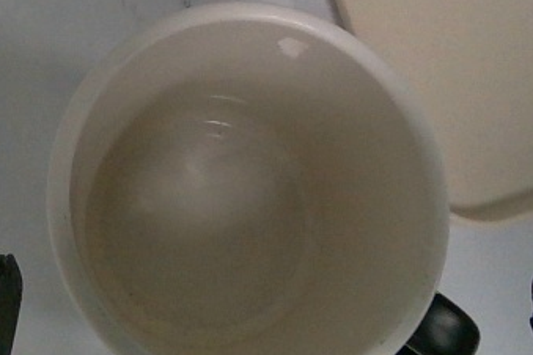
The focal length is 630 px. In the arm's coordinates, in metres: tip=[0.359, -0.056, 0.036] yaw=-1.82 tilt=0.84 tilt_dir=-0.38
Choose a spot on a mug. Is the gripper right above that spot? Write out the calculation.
Mug: pixel (247, 204)
Where the gripper would land: (176, 294)
Offset right in the picture: about 0.026 m
Offset up in the picture: about 0.032 m
Picture right, in the arm's axes = (cos(yaw), sin(yaw)) = (cos(-1.82), sin(-1.82)) = (-0.247, -0.969)
Picture up, in the arm's axes = (-sin(yaw), cos(yaw)) = (0.969, -0.247)
Move = offset right * picture right + offset up * picture up = 0.026 * (-0.247, -0.969) + 0.032 * (0.969, -0.247) = (0.025, -0.033) m
Goal = tip + move = (0.359, -0.056) + (0.025, -0.033) = (0.384, -0.089) m
Distance to move = sqrt(0.025^2 + (-0.033)^2) = 0.041 m
Lined up (within 0.02 m)? 0.041 >= 0.02, so no
